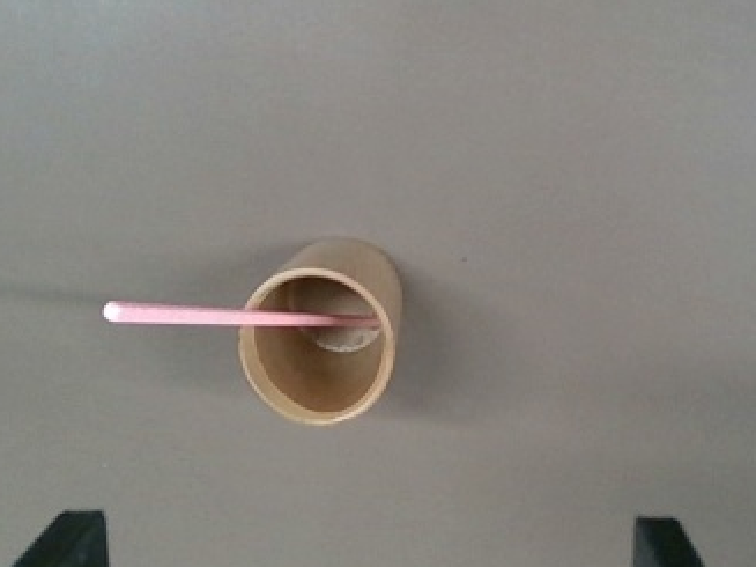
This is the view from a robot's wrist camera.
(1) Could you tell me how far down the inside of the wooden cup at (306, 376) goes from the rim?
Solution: Approximately 12 centimeters
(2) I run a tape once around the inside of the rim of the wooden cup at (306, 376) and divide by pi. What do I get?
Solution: Approximately 7 centimeters
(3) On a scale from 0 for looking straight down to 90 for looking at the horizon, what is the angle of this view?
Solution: Approximately 12 deg
